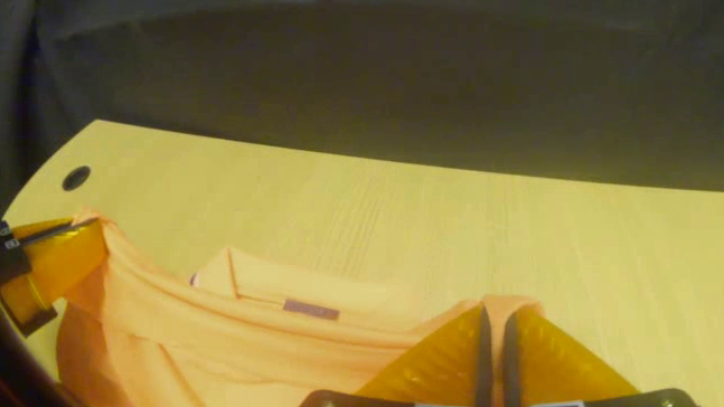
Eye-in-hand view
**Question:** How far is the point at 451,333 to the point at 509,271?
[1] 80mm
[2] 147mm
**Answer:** 2

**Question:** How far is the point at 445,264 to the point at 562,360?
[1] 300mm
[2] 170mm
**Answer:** 2

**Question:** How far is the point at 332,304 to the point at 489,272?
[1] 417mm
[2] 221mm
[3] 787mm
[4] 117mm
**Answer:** 4

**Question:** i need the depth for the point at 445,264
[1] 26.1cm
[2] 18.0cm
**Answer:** 1

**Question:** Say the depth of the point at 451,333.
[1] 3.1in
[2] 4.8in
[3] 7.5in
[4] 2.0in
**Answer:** 2

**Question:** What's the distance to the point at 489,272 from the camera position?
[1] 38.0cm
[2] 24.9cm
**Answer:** 2

